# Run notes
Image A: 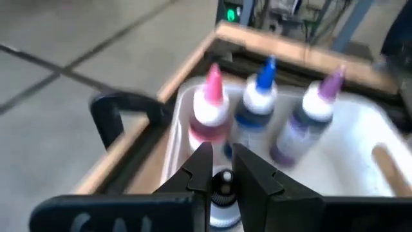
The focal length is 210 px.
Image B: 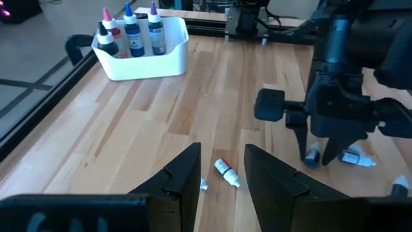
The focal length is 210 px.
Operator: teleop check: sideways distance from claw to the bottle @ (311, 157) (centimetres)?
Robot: Roughly 15.0cm to the right for the bottle @ (311, 157).
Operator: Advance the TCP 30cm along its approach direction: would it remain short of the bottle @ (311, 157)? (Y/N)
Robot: N
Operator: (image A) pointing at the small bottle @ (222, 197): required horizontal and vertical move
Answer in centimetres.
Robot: Adjust 0.3cm to the left and 0.9cm down.
